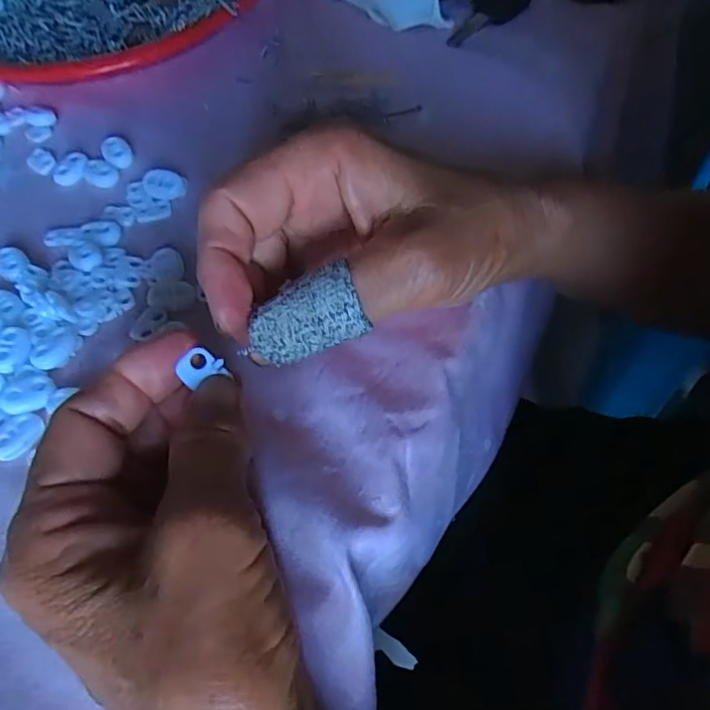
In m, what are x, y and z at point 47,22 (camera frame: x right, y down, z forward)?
(-0.205, -0.218, 0.429)

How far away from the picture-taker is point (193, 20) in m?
0.392

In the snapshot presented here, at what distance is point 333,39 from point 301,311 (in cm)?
28.4

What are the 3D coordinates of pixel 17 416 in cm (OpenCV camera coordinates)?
(-14.1, 2.7, 24.7)

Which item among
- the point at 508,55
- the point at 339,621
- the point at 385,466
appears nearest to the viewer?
the point at 339,621

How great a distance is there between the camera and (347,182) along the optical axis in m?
0.204

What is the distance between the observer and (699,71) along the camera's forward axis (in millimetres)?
669

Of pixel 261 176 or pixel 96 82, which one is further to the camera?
pixel 96 82

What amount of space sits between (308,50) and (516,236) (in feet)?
0.826

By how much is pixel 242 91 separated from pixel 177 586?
322mm

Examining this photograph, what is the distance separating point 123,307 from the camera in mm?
284

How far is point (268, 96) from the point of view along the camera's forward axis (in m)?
0.369

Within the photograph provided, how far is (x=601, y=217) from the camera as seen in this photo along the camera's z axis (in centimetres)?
23.9

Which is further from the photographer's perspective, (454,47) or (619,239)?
(454,47)

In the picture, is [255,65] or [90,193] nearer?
[90,193]

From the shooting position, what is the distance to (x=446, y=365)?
250 mm

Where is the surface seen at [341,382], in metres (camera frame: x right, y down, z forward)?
(-0.005, 0.013, 0.244)

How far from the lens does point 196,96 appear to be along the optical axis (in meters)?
0.375

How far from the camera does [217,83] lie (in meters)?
0.381

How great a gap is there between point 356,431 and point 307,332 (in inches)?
2.18

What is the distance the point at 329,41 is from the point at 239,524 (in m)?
0.359

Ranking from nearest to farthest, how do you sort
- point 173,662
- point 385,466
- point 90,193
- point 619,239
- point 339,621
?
point 173,662 < point 339,621 < point 385,466 < point 619,239 < point 90,193

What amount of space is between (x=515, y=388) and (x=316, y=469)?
0.127m
